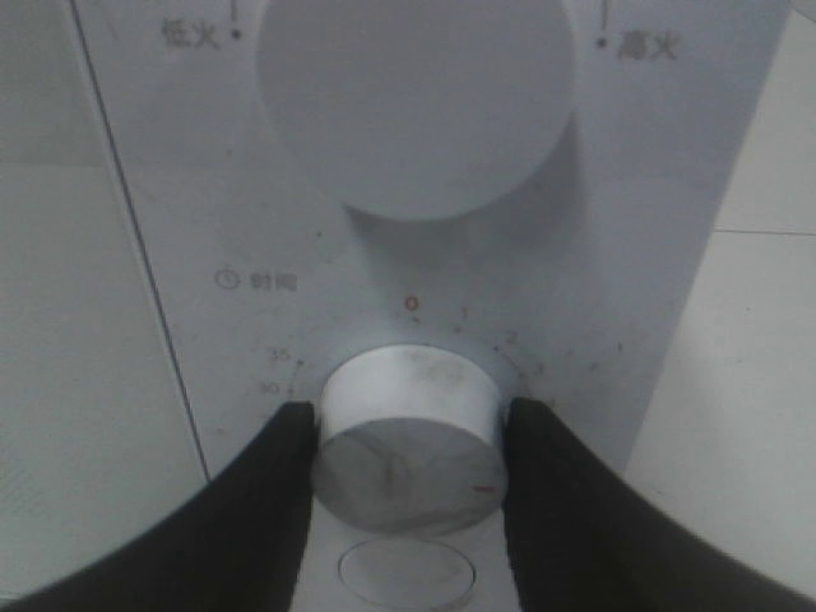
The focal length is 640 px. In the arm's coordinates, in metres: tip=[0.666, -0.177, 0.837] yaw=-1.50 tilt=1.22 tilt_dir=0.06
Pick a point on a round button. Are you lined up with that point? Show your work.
Round button: at (404, 570)
Going straight down, the gripper lands at: (409, 446)
Offset right in the image ≈ 0.001 m
Offset up in the image ≈ 0.006 m, after correcting for the viewing angle (in raw pixels, the point is below the landing spot)
Image right, in the arm's axes = (cos(yaw), sin(yaw)) = (cos(-1.50), sin(-1.50)) = (0.071, -0.997)
Image up, in the arm's axes = (-sin(yaw), cos(yaw)) = (0.997, 0.071)
Move = offset right * image right + offset up * image up = 0.001 * (0.071, -0.997) + 0.006 * (0.997, 0.071) = (0.006, -0.001) m
Target = tip + move = (0.666, -0.177) + (0.006, -0.001) = (0.672, -0.178) m
Length of the move = sqrt(0.006^2 + (-0.001)^2) = 0.006 m
Lined up (within 0.02 m)? 0.006 < 0.02, so yes
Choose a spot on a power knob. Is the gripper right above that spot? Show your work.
Power knob: at (416, 101)
Going straight down, the gripper lands at: (409, 446)
Offset right in the image ≈ -0.002 m
Offset up in the image ≈ -0.001 m
Image right, in the arm's axes = (cos(yaw), sin(yaw)) = (cos(-1.50), sin(-1.50)) = (0.071, -0.997)
Image up, in the arm's axes = (-sin(yaw), cos(yaw)) = (0.997, 0.071)
Move = offset right * image right + offset up * image up = -0.002 * (0.071, -0.997) + (-0.001) * (0.997, 0.071) = (-0.001, 0.002) m
Target = tip + move = (0.666, -0.177) + (-0.001, 0.002) = (0.665, -0.175) m
Length of the move = sqrt((-0.001)^2 + 0.002^2) = 0.002 m
Lined up (within 0.02 m)? 0.002 < 0.02, so yes
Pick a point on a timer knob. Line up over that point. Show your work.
Timer knob: at (404, 446)
Going straight down, the gripper lands at: (409, 446)
Offset right in the image ≈ -0.001 m
Offset up in the image ≈ -0.006 m
Image right, in the arm's axes = (cos(yaw), sin(yaw)) = (cos(-1.50), sin(-1.50)) = (0.071, -0.997)
Image up, in the arm's axes = (-sin(yaw), cos(yaw)) = (0.997, 0.071)
Move = offset right * image right + offset up * image up = -0.001 * (0.071, -0.997) + (-0.006) * (0.997, 0.071) = (-0.006, 0.001) m
Target = tip + move = (0.666, -0.177) + (-0.006, 0.001) = (0.660, -0.176) m
Length of the move = sqrt((-0.006)^2 + 0.001^2) = 0.006 m
Lined up before moving (within 0.02 m)? 0.006 < 0.02, so yes
